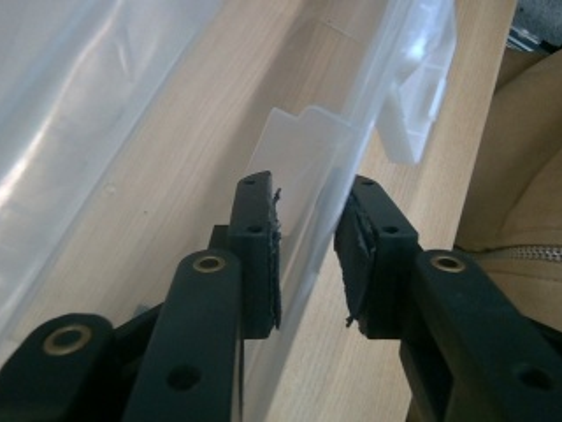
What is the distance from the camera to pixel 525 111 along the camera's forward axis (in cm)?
24.3

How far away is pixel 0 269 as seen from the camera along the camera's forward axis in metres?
0.156

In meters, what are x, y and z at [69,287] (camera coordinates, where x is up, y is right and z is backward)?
(-0.032, -0.090, -0.160)

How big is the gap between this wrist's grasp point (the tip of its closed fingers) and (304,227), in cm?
2.2

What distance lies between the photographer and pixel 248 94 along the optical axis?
200 millimetres

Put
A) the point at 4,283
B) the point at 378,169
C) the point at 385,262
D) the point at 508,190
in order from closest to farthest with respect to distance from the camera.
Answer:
1. the point at 385,262
2. the point at 4,283
3. the point at 378,169
4. the point at 508,190

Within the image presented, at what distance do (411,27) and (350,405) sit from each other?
157 mm

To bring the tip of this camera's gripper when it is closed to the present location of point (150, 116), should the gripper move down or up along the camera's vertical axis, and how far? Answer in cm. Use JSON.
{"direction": "up", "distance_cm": 4.1}

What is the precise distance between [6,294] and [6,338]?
0.017 meters

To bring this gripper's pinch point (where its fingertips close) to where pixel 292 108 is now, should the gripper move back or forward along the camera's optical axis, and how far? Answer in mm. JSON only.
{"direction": "forward", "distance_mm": 97}

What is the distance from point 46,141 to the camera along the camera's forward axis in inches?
6.75

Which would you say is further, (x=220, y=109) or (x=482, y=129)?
(x=482, y=129)

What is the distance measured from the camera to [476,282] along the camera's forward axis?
66 mm

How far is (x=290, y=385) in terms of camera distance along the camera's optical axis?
17.1cm

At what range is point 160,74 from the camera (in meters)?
0.191

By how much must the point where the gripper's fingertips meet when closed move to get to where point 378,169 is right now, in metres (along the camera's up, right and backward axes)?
(0.018, 0.049, -0.099)

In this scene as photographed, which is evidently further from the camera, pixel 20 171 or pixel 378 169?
pixel 378 169

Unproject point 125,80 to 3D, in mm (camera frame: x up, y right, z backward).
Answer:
(65, -77, -186)

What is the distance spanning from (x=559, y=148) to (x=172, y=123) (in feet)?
0.695

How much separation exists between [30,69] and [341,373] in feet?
0.670

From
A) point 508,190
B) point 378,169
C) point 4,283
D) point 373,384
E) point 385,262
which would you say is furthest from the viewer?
point 508,190

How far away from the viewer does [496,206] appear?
22.5 centimetres

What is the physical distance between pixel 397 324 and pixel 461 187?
16.1 centimetres

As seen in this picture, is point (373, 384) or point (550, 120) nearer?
point (373, 384)

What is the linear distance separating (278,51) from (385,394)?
0.184 metres

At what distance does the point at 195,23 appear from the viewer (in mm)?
202

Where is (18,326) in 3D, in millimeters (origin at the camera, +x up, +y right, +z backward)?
(-47, -107, -153)
